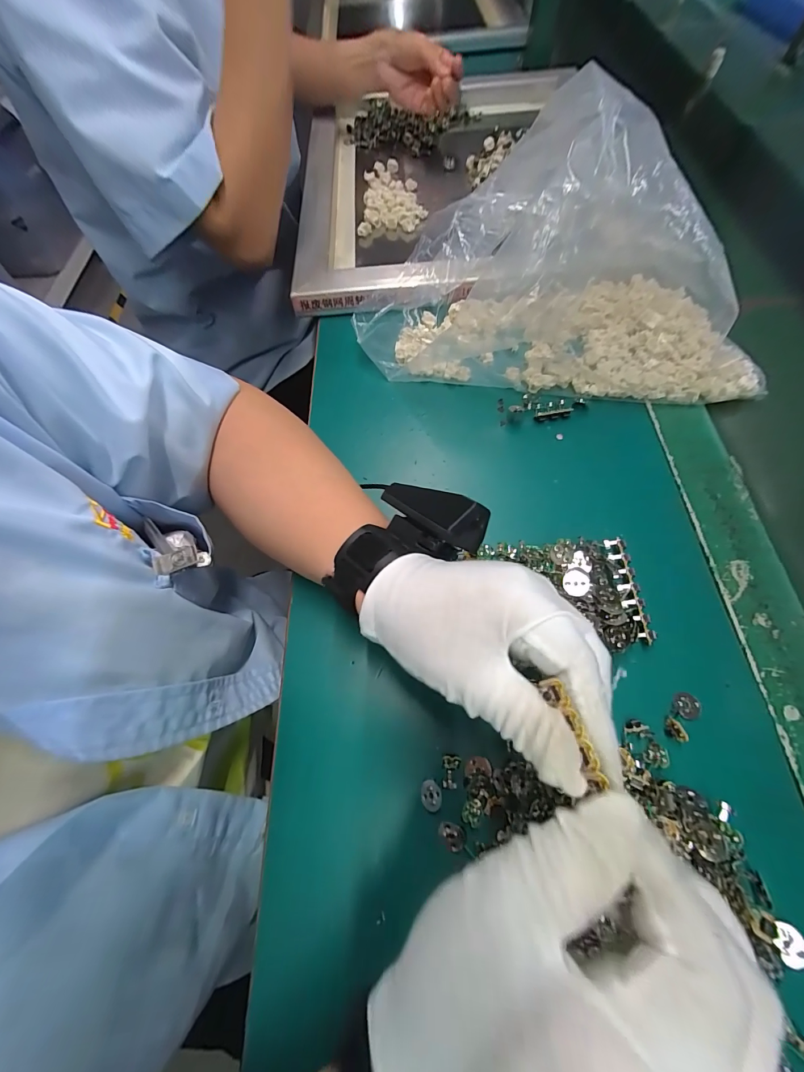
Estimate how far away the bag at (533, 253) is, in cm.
31.7
